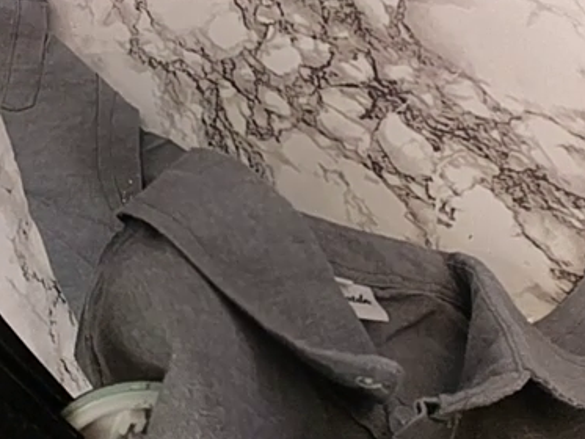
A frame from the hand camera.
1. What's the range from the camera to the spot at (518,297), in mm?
234 millimeters
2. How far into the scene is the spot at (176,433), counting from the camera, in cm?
9.8 centimeters
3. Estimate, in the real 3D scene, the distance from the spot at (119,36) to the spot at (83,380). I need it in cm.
22.2 centimeters
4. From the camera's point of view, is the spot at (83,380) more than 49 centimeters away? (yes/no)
No
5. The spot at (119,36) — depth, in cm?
33.3 centimeters
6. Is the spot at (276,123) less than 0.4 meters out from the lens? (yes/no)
Yes
